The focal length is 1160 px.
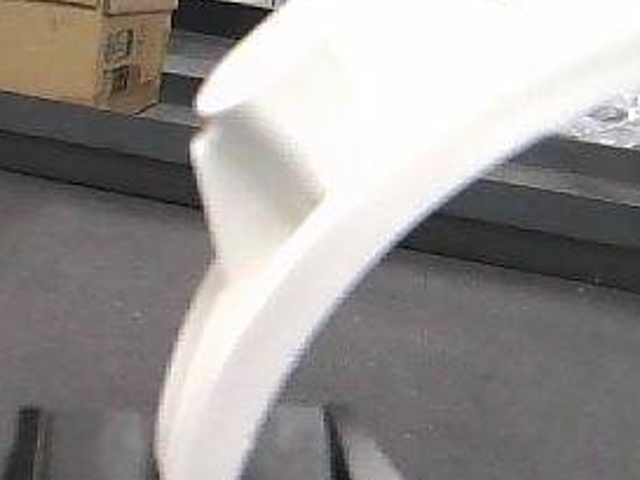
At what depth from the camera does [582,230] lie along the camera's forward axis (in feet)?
3.18

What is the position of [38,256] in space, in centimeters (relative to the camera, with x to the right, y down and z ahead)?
(-21.5, 1.3, 88.1)

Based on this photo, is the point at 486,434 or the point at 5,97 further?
the point at 5,97

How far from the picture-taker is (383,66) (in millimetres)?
94

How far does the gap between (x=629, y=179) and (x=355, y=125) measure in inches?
45.44

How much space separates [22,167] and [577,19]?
3.200ft

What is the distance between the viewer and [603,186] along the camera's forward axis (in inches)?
47.10

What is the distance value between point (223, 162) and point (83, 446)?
0.03m

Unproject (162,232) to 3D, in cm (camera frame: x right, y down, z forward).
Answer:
(-12.9, -0.5, 95.6)

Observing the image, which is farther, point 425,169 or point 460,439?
point 460,439

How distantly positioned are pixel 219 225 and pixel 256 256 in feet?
0.04

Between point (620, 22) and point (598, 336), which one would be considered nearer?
point (620, 22)

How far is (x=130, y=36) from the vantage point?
1.06 m

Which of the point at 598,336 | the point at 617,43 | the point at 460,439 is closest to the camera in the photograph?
the point at 617,43

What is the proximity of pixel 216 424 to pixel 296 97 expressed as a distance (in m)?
0.03

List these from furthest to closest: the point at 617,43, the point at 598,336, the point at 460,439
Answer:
1. the point at 598,336
2. the point at 460,439
3. the point at 617,43

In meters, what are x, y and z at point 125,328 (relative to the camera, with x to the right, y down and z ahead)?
(-0.134, 0.062, 0.803)

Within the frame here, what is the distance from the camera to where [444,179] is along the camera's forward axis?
0.291ft

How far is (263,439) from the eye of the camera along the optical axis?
10.3 cm

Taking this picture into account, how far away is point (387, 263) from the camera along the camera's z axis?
0.96 metres

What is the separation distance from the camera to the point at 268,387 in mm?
88

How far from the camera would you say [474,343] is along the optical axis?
86.8cm

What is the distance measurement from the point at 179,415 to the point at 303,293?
0.045ft
